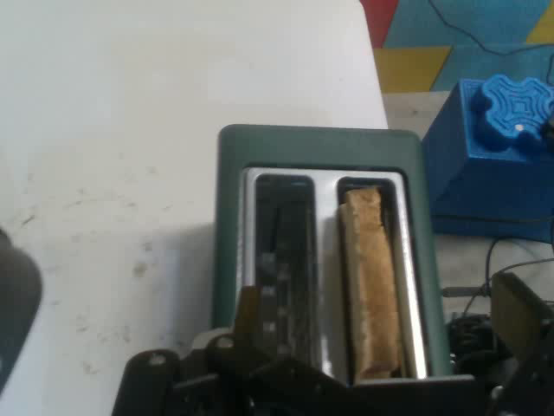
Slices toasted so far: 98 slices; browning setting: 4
Is the distance from the camera to the toaster at (229, 217) smaller than the distance from the camera to the toast at (373, 286)? (Y/N)

N

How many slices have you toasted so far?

I have toasted 98 slices so far.

camera to pixel (474, 292) longer than camera to pixel (499, 111)? (Y/N)

Y

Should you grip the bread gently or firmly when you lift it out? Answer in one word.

Gently

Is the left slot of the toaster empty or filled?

It looks empty.

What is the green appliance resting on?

A white tabletop.

Say the depth of pixel (362, 248).

24 centimetres

